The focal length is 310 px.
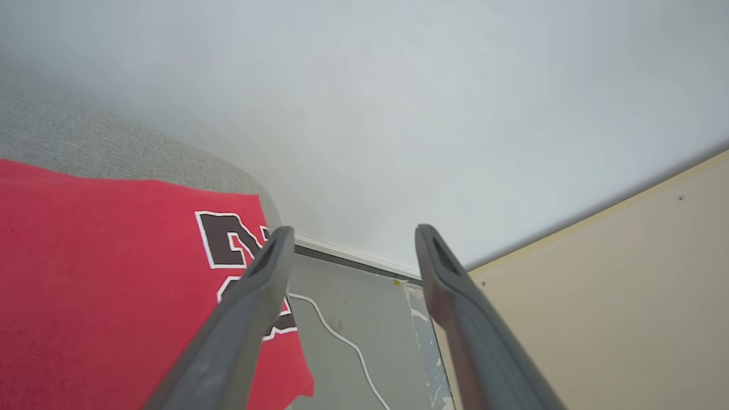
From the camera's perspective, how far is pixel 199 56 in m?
0.370

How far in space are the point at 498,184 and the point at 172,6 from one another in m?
0.556

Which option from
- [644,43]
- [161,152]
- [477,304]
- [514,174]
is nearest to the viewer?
[477,304]

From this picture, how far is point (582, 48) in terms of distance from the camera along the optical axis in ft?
1.343

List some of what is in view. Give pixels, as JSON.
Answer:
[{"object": "red garment", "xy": [90, 277]}]

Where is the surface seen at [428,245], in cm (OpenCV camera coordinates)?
(2.0, 1.3, 9.5)

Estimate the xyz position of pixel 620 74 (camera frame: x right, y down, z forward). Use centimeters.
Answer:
(37.3, -19.0, 44.4)

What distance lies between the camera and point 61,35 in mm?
327

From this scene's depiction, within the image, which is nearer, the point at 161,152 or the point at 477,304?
the point at 477,304

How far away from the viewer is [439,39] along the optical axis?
0.391m

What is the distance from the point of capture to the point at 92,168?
23.1 centimetres

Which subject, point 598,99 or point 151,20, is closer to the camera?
point 151,20

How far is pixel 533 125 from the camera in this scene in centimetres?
49.5

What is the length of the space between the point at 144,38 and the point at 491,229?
26.90 inches

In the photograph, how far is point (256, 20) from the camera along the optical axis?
353 mm

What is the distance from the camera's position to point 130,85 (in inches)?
14.94

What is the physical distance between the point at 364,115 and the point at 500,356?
1.413ft

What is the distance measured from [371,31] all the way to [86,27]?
31.3 centimetres
